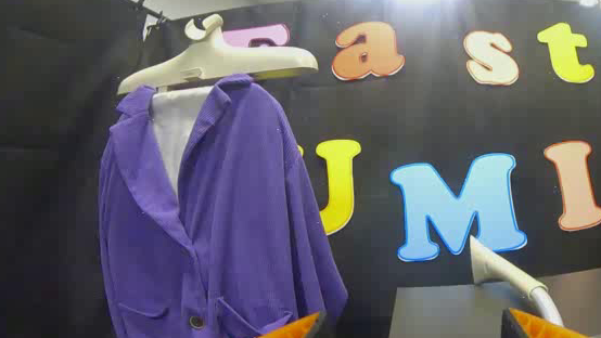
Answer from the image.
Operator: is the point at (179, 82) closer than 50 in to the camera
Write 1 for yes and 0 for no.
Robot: 1
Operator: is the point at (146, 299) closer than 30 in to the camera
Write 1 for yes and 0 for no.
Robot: 1
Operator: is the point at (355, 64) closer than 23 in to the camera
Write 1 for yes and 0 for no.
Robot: 0
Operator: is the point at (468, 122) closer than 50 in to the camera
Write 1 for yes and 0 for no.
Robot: 1
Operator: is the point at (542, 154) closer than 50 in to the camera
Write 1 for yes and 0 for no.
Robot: 1
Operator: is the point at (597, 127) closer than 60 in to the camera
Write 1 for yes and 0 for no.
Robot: 1
